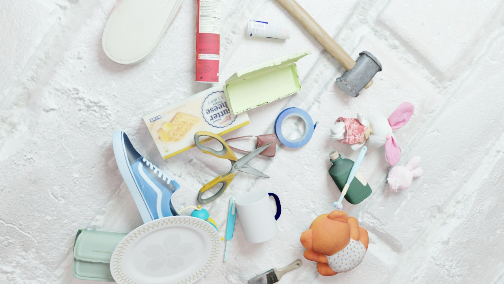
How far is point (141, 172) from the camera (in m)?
0.74
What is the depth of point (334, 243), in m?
0.84
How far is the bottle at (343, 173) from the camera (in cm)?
86.1
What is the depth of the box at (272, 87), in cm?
75.7
